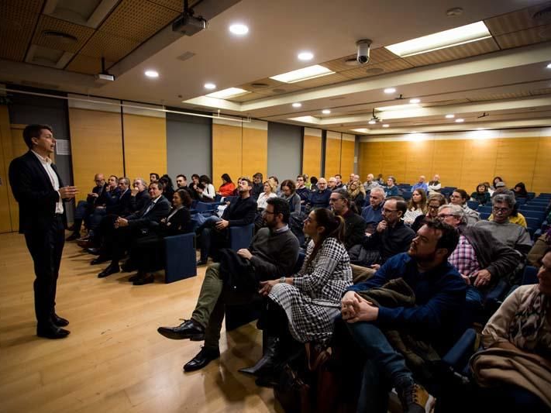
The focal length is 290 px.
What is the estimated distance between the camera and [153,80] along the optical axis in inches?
213

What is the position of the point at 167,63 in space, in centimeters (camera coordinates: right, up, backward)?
(-166, 219, -440)

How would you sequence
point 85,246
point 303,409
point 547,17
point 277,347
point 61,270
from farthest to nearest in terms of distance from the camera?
point 85,246 → point 61,270 → point 547,17 → point 277,347 → point 303,409

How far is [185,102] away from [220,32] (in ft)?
15.0

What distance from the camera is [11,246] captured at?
16.9ft

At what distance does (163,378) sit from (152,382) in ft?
0.26

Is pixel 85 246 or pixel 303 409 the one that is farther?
pixel 85 246

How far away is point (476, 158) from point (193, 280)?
41.1 feet

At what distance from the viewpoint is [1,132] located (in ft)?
19.2

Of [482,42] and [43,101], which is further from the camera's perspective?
[43,101]

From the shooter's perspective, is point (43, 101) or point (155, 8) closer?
point (155, 8)

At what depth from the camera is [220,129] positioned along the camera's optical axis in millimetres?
9209

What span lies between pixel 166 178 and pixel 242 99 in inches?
128

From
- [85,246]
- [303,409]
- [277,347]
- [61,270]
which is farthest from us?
[85,246]

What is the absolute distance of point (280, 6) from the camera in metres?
2.80

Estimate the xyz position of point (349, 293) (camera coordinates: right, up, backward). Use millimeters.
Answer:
(421, -500, -1688)

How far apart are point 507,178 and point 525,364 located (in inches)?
505

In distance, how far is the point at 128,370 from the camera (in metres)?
2.20

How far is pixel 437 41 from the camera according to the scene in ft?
14.2

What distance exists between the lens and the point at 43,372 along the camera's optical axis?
214 centimetres

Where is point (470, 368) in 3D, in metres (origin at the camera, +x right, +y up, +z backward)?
(0.92, -0.76, -1.40)

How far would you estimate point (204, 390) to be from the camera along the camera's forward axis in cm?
203

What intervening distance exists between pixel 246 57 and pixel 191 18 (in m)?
1.52
